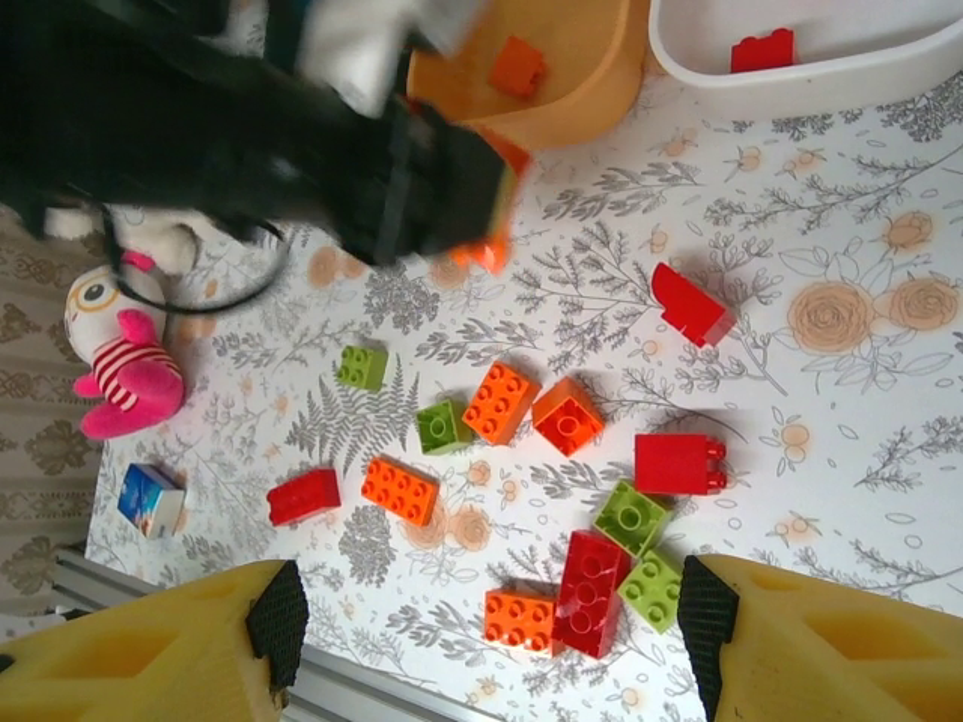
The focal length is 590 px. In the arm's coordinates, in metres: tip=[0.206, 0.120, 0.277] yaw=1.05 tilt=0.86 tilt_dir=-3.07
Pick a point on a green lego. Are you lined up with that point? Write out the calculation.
Green lego: pixel (443, 432)
Spot straight below the gripper: (763, 521)
Gap right in the picture ≈ -0.197 m
Gap up in the picture ≈ 0.062 m
Picture right, in the arm's axes = (cos(yaw), sin(yaw)) = (cos(1.05), sin(1.05)) = (0.498, 0.867)
Picture up, in the arm's axes = (-sin(yaw), cos(yaw)) = (-0.867, 0.498)
Move = gap right × picture right + gap up × picture up = -0.197 × (0.498, 0.867) + 0.062 × (-0.867, 0.498) = (-0.152, -0.140) m
Goal = tip + move = (0.206, 0.120) + (-0.152, -0.140) = (0.054, -0.020) m
Length of the move = √((-0.152)² + (-0.140)²) = 0.207 m
Lined up (within 0.02 m)? 0.207 ≥ 0.02, so no
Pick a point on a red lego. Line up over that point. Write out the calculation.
Red lego: pixel (673, 462)
Spot straight below the gripper: (763, 521)
Gap right in the picture ≈ -0.035 m
Gap up in the picture ≈ 0.032 m
Picture right, in the arm's axes = (cos(yaw), sin(yaw)) = (cos(1.05), sin(1.05)) = (0.498, 0.867)
Picture up, in the arm's axes = (-sin(yaw), cos(yaw)) = (-0.867, 0.498)
Move = gap right × picture right + gap up × picture up = -0.035 × (0.498, 0.867) + 0.032 × (-0.867, 0.498) = (-0.045, -0.014) m
Goal = tip + move = (0.206, 0.120) + (-0.045, -0.014) = (0.161, 0.106) m
Length of the move = √((-0.045)² + (-0.014)²) = 0.047 m
Lined up before moving (within 0.02 m)? 0.047 ≥ 0.02, so no
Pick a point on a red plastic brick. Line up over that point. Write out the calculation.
Red plastic brick: pixel (309, 495)
Spot straight below the gripper: (763, 521)
Gap right in the picture ≈ -0.331 m
Gap up in the picture ≈ 0.022 m
Picture right, in the arm's axes = (cos(yaw), sin(yaw)) = (cos(1.05), sin(1.05)) = (0.498, 0.867)
Picture up, in the arm's axes = (-sin(yaw), cos(yaw)) = (-0.867, 0.498)
Move = gap right × picture right + gap up × picture up = -0.331 × (0.498, 0.867) + 0.022 × (-0.867, 0.498) = (-0.184, -0.276) m
Goal = tip + move = (0.206, 0.120) + (-0.184, -0.276) = (0.022, -0.156) m
Length of the move = √((-0.184)² + (-0.276)²) = 0.332 m
Lined up before moving (within 0.02 m)? 0.332 ≥ 0.02, so no
